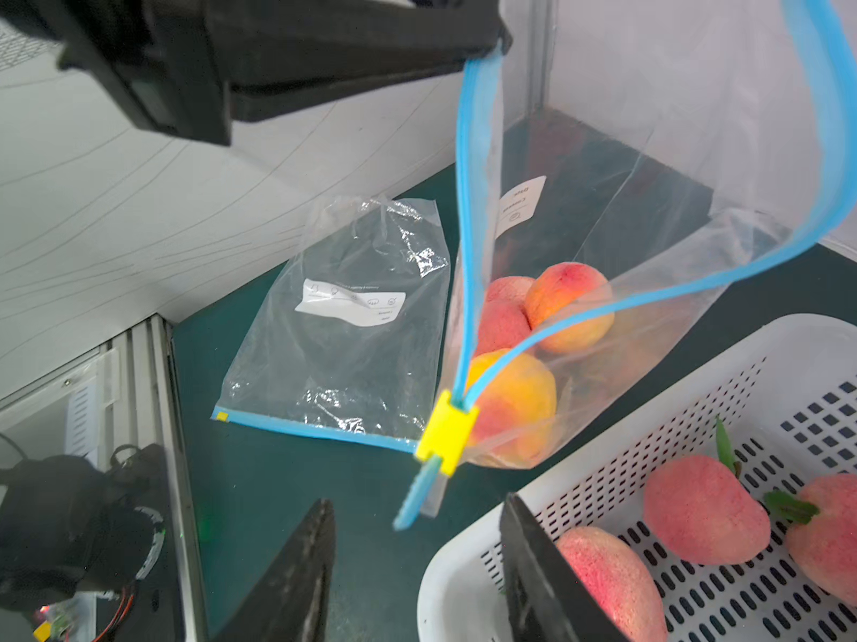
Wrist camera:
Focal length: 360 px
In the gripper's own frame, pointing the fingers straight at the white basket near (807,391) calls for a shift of 30 cm right and 8 cm down.
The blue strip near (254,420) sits 38 cm from the gripper's fingertips.
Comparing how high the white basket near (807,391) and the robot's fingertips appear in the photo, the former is higher.
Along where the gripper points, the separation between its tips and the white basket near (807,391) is 16 cm.
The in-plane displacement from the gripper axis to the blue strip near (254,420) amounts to 19 cm left and 20 cm down.
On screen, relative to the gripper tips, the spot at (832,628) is lower.
